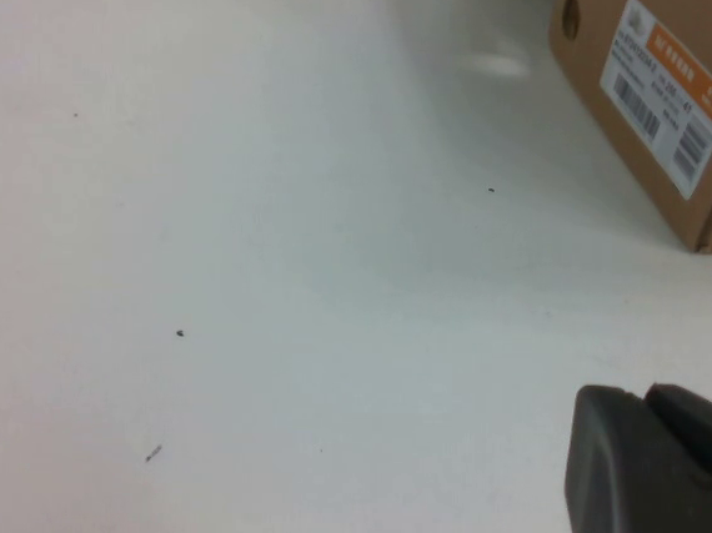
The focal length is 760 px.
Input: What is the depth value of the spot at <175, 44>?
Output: 416 mm.
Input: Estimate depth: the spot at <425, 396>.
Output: 268 mm.
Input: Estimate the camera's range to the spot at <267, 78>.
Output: 406 mm.
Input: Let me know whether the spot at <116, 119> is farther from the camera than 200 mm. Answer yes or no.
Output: Yes.
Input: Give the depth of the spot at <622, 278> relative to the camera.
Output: 329 mm.
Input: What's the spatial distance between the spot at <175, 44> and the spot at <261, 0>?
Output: 84 mm.
